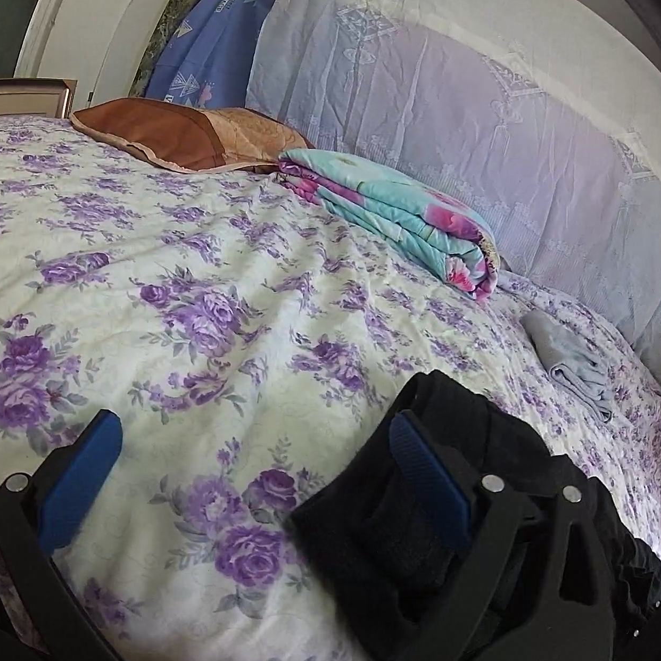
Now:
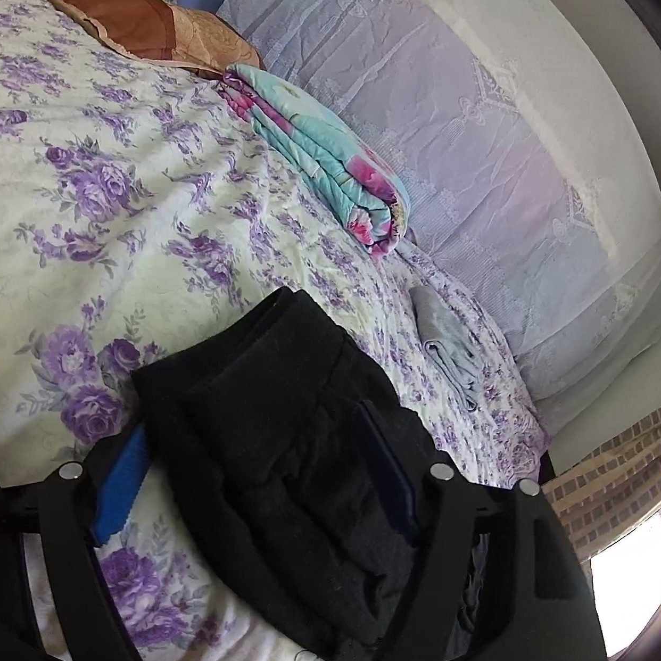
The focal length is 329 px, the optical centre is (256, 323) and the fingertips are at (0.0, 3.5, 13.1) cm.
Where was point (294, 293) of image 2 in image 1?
[428, 376]
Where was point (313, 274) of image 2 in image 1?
[434, 344]
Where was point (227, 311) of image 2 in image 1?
[369, 415]
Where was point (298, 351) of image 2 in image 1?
[448, 440]
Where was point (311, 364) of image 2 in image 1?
[462, 449]
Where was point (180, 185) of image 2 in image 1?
[286, 295]
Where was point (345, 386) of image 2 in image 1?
[501, 460]
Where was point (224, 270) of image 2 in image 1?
[356, 373]
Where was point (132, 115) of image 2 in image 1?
[212, 232]
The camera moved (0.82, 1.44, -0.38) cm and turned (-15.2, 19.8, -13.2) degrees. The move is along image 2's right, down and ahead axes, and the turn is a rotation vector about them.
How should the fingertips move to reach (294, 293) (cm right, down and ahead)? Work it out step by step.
In image 1: (428, 376)
Lens distortion: too large to triangulate
Depth ≈ 18.7 cm
Right of the camera = (x - centre x) × depth / focal length = (294 - 256) × 18.7 / 329 = 2.2 cm
Down from the camera = (y - centre y) × depth / focal length = (293 - 323) × 18.7 / 329 = -1.7 cm
Offset = (right, down, depth) - fingertips = (2.2, -1.7, 18.7) - (0.0, 3.5, 13.1) = (2.2, -5.2, 5.6) cm
Would the fingertips close on that exact spot? no
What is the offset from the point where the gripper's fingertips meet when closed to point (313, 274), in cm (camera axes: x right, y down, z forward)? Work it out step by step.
In image 1: (434, 344)
Lens distortion: too large to triangulate
Depth ≈ 31.1 cm
Right of the camera ≈ 5.6 cm
Down from the camera ≈ -4.7 cm
Offset = (right, down, depth) - fingertips = (5.6, -4.7, 31.1) - (0.0, 3.5, 13.1) = (5.6, -8.2, 18.0) cm
Would the fingertips close on that exact spot? no
